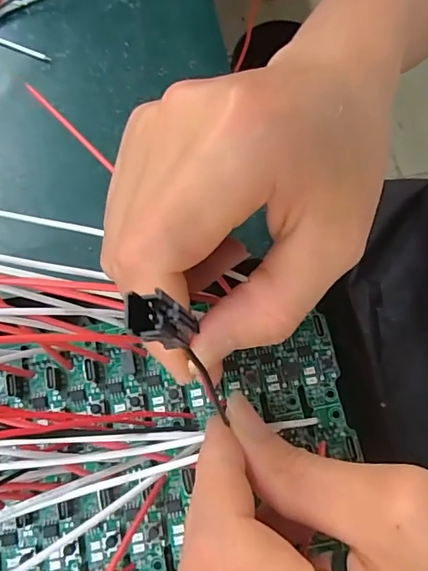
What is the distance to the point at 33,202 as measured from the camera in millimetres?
229

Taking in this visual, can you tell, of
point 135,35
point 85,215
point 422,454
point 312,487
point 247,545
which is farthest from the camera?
point 422,454

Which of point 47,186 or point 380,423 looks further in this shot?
point 380,423

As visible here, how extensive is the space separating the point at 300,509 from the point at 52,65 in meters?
0.236

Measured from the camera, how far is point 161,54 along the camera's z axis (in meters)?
0.254

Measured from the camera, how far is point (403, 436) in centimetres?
30.7

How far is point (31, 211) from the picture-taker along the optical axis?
0.747 feet

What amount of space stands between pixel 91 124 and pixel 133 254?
0.152 meters

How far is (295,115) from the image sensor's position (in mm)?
116

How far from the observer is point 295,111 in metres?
0.117

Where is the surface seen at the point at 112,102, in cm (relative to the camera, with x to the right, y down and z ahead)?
(-5.1, -9.2, 24.5)

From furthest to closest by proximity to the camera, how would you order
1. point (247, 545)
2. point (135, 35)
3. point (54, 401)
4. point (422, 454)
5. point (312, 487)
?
point (422, 454), point (135, 35), point (54, 401), point (312, 487), point (247, 545)

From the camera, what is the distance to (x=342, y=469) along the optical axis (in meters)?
0.130

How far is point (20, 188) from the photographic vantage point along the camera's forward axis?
0.231m

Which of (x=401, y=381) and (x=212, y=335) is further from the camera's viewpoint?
(x=401, y=381)

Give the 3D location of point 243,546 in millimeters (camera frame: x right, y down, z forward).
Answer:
(6, 55, 106)

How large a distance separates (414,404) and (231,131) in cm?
25.8

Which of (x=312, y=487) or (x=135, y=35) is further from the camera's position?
(x=135, y=35)

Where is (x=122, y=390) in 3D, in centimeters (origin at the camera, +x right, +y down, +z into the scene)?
(-3.4, 3.8, 18.0)

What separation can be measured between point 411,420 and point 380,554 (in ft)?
0.715

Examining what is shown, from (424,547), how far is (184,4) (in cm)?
26.7

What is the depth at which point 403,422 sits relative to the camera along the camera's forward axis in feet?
1.018
